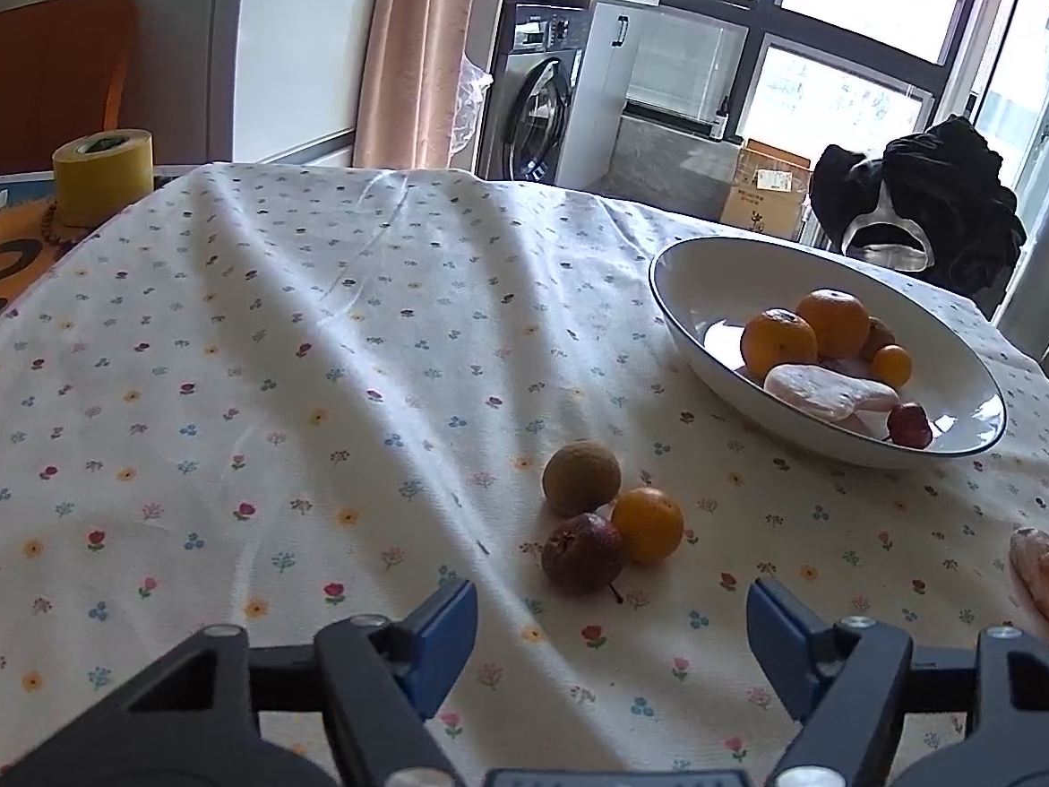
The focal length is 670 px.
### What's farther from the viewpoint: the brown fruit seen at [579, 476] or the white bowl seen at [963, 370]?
The white bowl.

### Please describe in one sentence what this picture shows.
A gripper is positioned over a table covered with a floral-patterned cloth, on which there are several small fruits and a white bowl of fruit, with a front-loading washing machine and windows in the background.

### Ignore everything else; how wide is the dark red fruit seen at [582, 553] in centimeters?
About 2.7 cm across.

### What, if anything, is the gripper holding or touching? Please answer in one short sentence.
The gripper is not holding anything.

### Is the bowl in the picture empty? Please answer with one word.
No

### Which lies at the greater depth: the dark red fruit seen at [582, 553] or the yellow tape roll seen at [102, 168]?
The yellow tape roll is the farther one.

